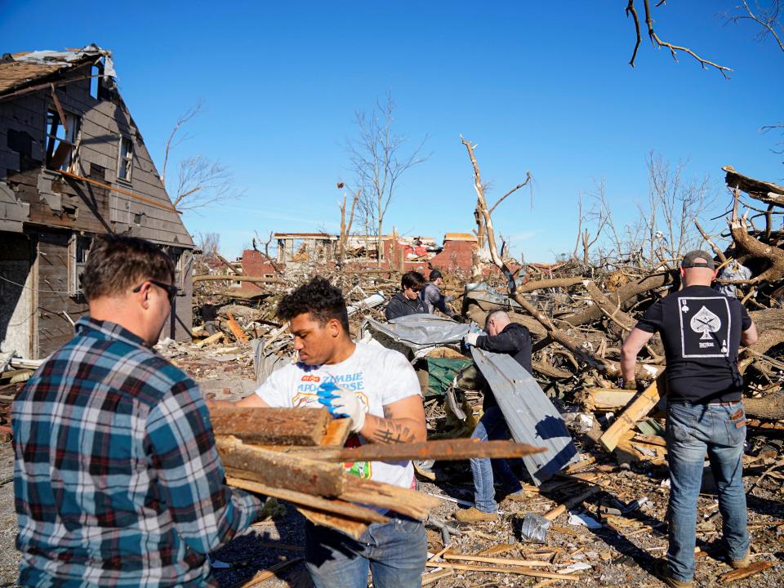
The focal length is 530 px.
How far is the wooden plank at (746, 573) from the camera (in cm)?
383.3
